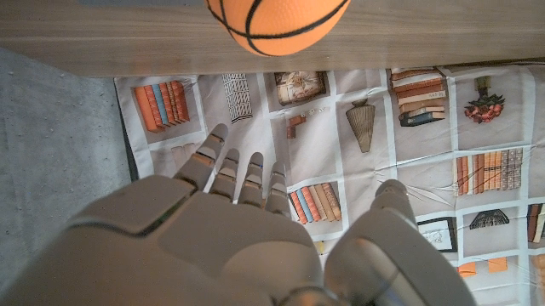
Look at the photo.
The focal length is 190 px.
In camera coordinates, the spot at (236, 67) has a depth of 45.9 cm.
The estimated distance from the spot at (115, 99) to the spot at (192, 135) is 27.2 cm.
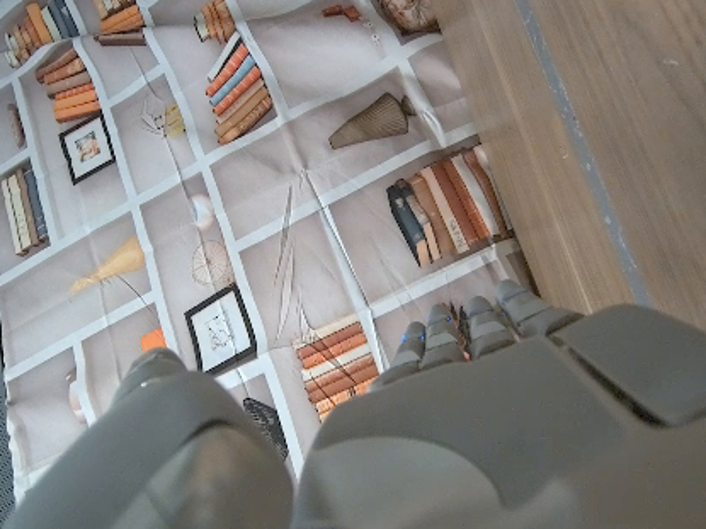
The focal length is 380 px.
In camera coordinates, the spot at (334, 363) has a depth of 52.0 cm.
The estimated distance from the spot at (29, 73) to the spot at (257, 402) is 76.5 cm.
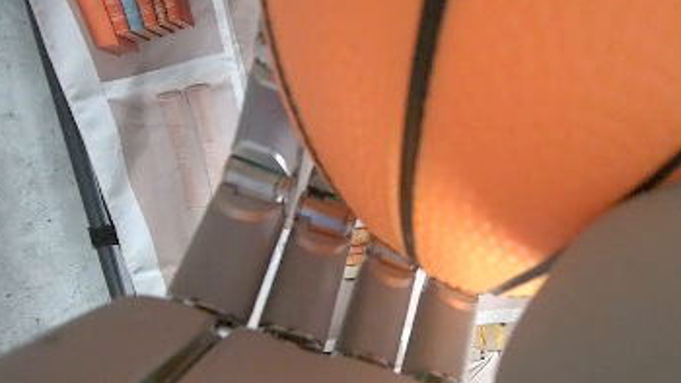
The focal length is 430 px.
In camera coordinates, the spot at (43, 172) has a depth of 63.8 cm.
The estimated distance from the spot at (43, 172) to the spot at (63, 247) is 9.2 cm.
